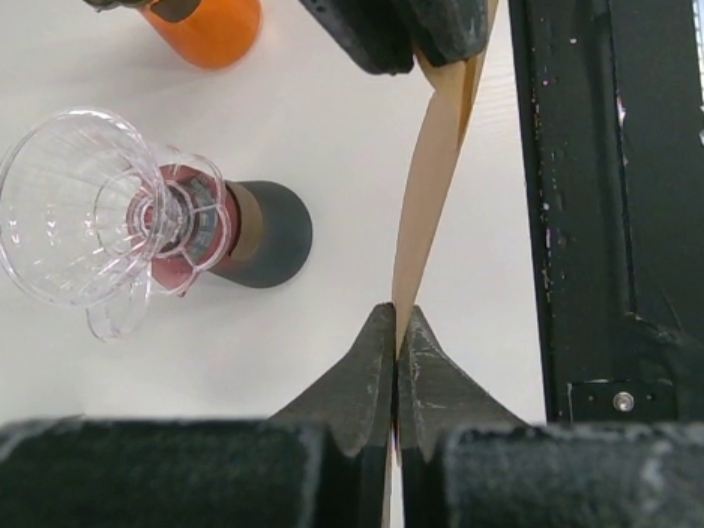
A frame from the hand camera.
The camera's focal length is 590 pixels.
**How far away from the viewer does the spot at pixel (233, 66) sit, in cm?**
About 52.7cm.

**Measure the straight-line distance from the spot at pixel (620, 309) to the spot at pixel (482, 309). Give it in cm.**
About 10.1cm.

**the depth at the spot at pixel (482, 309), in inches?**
About 17.7in.

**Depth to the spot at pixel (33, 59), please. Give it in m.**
About 0.602m.

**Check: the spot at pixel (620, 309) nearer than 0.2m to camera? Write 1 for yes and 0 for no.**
0

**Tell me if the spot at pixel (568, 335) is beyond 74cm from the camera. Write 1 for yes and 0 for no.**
0

